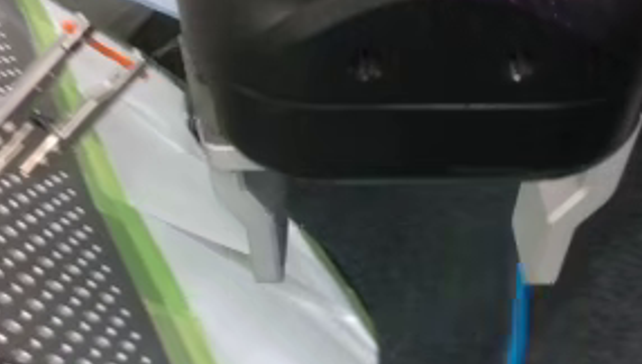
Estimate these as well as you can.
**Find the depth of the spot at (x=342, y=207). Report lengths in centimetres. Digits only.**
97.3

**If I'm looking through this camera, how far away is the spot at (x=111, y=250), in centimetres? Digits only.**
49.9

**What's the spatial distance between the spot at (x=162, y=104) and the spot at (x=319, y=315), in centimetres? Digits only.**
36.2

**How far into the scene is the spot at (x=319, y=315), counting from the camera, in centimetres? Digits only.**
78.6

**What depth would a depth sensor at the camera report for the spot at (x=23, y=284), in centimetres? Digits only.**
39.4

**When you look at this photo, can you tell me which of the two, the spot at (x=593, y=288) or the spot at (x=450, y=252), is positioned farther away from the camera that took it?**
spot at (x=450, y=252)

